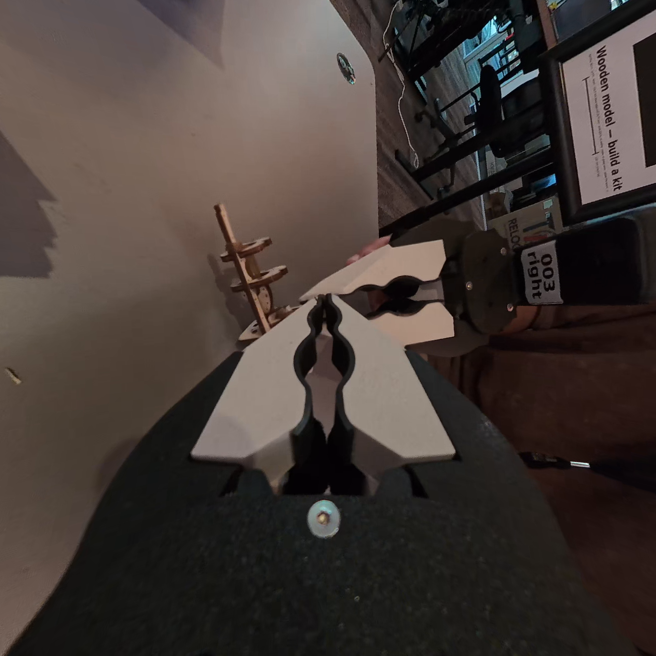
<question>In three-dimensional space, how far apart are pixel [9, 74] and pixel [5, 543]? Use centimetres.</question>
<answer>That's roughly 20.0 cm.</answer>
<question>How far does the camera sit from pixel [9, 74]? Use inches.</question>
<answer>It's 4.9 in away.</answer>
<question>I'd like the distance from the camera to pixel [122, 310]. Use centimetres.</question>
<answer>I'd say 14.2 cm.</answer>
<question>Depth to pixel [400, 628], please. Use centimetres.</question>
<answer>Maybe 3.8 cm.</answer>
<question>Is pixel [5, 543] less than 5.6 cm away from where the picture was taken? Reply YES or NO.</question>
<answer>NO</answer>
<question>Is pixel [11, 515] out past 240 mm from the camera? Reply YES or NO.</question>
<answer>NO</answer>
